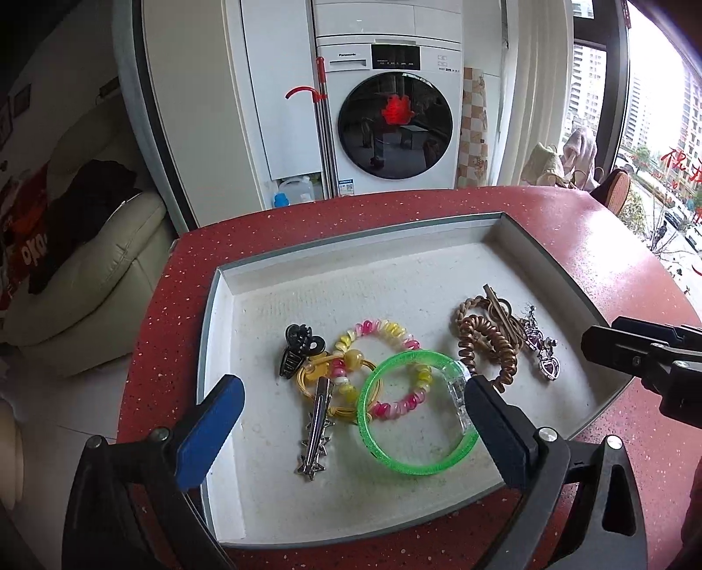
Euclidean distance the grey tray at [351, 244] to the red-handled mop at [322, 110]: 28.8 in
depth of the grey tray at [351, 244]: 9.1 in
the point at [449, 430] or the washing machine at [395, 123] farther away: the washing machine at [395, 123]
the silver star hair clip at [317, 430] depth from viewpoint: 5.6 in
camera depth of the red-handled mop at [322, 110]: 27.6 in
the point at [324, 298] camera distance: 8.8 in
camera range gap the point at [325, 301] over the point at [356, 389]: 2.2 in
